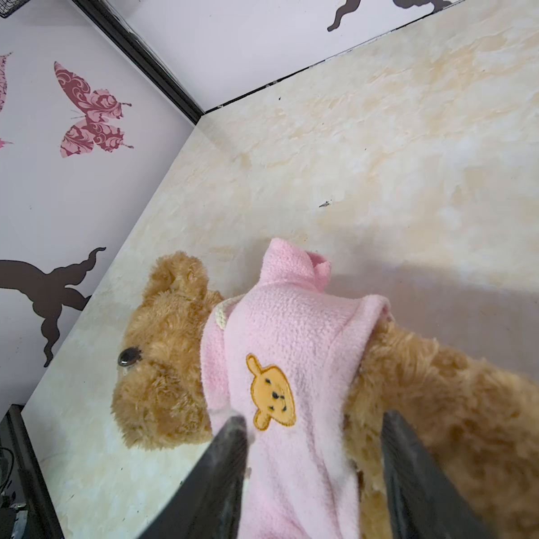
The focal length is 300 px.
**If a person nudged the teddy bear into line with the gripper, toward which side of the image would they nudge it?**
right

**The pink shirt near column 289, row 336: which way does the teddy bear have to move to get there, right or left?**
right

